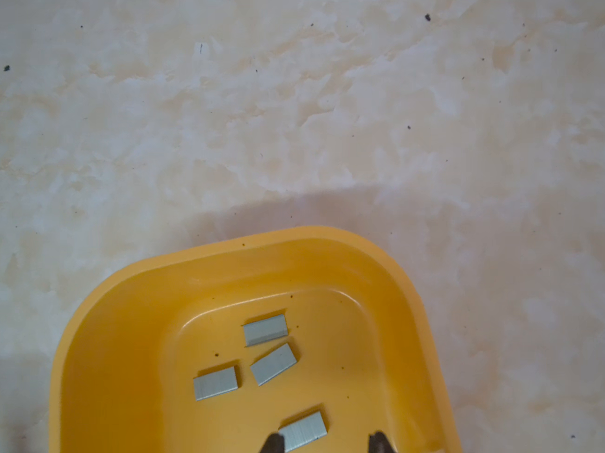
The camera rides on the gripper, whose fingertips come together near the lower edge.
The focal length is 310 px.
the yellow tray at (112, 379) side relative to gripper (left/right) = left
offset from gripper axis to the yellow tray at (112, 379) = left: 0.106 m / down: 0.029 m
